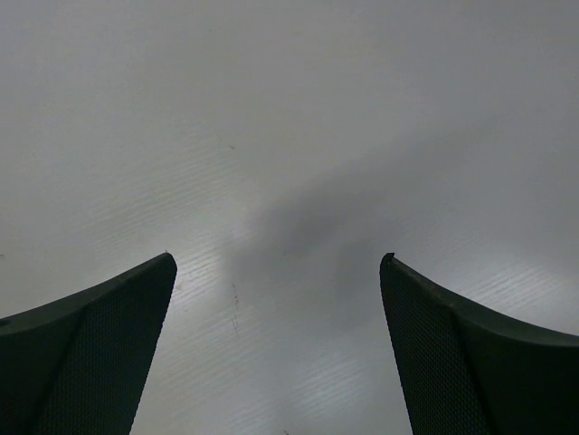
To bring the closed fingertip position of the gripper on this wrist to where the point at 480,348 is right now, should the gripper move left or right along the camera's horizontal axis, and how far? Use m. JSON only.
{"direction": "right", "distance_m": 0.045}

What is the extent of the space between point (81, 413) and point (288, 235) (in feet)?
0.75

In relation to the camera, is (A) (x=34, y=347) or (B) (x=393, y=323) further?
(B) (x=393, y=323)

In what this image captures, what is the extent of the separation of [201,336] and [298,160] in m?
0.17

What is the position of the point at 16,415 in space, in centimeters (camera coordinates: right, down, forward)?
(-5.3, 3.8, 6.8)

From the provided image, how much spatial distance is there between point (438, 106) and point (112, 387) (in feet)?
1.06

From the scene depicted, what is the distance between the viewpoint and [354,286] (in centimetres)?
30.8

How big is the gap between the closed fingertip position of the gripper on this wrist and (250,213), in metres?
0.16

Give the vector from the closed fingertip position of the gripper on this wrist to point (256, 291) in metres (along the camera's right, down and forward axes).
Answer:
(-0.022, 0.043, 0.153)

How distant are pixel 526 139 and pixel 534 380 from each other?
1.109 feet

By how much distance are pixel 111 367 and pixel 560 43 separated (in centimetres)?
43.6

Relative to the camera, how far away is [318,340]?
0.998ft

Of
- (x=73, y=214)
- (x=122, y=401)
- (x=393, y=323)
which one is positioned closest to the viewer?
(x=122, y=401)

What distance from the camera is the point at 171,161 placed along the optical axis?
0.30 meters

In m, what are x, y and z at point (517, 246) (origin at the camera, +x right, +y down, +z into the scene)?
(0.207, 0.024, 0.320)

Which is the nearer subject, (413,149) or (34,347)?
(34,347)

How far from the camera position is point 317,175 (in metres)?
0.31

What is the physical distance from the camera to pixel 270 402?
0.30 metres

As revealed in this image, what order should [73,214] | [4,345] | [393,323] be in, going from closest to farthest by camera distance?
1. [4,345]
2. [393,323]
3. [73,214]

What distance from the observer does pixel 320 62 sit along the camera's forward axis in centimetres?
31.4

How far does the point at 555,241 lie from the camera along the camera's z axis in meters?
0.32

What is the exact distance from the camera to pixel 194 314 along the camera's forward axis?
298 mm

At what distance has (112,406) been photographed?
101mm

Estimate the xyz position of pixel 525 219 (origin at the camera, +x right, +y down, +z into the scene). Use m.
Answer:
(0.215, -0.001, 0.321)

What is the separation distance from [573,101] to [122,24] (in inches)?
16.33

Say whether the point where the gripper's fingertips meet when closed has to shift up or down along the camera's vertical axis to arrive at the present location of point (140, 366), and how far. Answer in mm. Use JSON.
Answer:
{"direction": "down", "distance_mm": 33}
